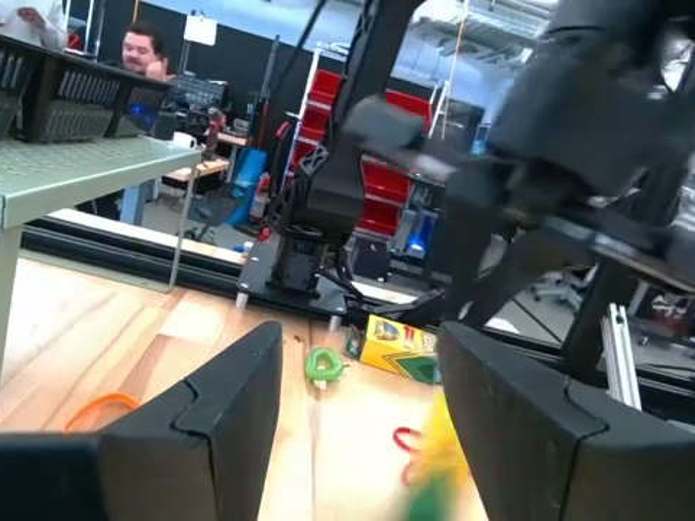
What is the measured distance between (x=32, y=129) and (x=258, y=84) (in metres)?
3.695

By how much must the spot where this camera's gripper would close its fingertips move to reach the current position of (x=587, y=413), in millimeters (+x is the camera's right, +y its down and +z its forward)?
(29, 1, -45)

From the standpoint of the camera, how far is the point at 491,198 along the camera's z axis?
0.707 ft

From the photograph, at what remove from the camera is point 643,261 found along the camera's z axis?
0.700 feet

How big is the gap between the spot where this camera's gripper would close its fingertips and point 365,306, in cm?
44.7

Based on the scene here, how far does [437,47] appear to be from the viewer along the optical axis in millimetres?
3840

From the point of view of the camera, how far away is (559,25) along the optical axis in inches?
8.68

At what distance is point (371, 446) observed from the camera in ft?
1.121

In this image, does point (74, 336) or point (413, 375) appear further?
point (413, 375)

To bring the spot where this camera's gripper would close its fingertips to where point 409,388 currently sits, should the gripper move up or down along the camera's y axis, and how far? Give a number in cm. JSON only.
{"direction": "down", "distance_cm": 10.1}

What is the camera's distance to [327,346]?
18.94 inches

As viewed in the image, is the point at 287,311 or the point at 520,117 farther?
the point at 287,311

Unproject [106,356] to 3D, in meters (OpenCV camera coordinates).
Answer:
(-0.185, 0.074, 0.348)

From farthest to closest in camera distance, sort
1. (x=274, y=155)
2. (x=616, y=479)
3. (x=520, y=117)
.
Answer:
1. (x=274, y=155)
2. (x=520, y=117)
3. (x=616, y=479)

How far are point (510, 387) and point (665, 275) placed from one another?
17.8cm

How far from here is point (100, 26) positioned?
11.135ft

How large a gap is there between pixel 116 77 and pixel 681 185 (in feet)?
1.835

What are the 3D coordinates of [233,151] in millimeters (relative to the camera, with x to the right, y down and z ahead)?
(-845, -809, 3436)

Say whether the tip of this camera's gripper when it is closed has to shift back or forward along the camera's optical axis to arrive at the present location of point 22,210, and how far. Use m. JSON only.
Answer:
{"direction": "forward", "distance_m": 0.061}

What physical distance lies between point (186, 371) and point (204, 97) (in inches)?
137.73

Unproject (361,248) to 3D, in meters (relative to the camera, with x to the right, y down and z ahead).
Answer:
(0.103, -0.096, 3.729)

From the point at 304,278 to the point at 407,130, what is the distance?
0.325 m

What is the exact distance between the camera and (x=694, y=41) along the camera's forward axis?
7.97 inches

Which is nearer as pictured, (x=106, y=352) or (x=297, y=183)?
(x=106, y=352)

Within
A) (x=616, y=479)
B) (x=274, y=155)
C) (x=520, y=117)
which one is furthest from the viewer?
(x=274, y=155)

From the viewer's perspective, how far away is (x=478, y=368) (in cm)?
8.6

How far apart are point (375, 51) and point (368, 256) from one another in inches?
129.45
